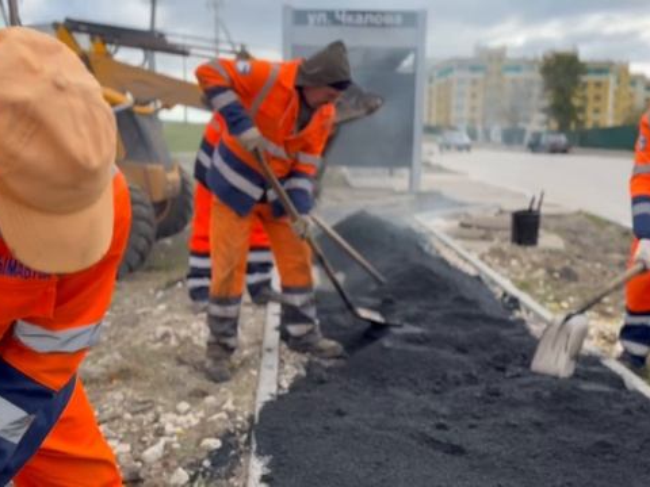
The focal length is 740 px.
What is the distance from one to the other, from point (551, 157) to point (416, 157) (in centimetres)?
2367

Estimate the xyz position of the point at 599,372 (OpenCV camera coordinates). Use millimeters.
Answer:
(1582, 746, 4291)

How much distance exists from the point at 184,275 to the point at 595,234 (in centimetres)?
597

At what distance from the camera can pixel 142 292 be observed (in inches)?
246

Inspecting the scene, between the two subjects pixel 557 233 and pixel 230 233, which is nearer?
pixel 230 233

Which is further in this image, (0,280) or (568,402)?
(568,402)

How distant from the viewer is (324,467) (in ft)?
10.0

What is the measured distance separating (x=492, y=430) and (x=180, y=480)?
1425 millimetres

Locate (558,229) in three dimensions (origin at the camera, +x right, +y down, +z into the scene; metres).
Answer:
(3.23, -0.20, 10.29)

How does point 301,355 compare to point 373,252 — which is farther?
point 373,252

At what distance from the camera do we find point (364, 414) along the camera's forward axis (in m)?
3.60

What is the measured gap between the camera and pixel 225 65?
4256 millimetres

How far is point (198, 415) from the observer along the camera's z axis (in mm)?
3684

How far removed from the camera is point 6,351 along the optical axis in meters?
1.82

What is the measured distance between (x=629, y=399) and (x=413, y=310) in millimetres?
2018

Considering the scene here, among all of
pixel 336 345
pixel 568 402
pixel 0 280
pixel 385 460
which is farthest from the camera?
pixel 336 345

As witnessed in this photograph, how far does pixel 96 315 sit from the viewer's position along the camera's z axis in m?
1.84

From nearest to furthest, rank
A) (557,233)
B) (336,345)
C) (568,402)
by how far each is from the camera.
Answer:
(568,402) → (336,345) → (557,233)

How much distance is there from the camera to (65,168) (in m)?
1.31

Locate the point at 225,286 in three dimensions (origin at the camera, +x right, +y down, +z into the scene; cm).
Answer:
(-57, 25, 429)

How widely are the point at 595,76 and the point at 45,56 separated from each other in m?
70.4

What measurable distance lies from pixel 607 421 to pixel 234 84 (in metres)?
2.68

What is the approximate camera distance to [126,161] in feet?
22.8
